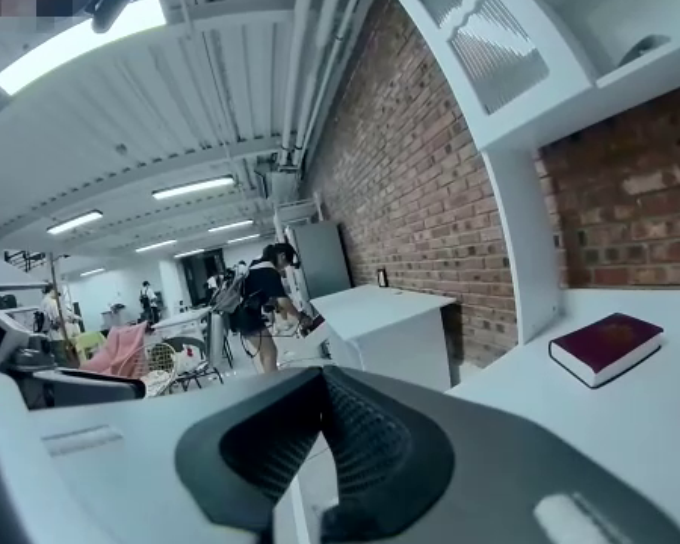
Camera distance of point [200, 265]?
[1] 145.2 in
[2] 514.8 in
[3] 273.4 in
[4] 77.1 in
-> [1]
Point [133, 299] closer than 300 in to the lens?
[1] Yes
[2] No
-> [1]
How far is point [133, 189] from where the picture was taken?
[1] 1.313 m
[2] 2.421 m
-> [2]
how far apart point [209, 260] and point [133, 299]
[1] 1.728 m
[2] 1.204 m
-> [1]
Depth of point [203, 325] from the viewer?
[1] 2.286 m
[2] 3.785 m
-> [1]
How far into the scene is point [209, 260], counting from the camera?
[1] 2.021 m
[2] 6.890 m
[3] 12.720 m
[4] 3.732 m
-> [4]
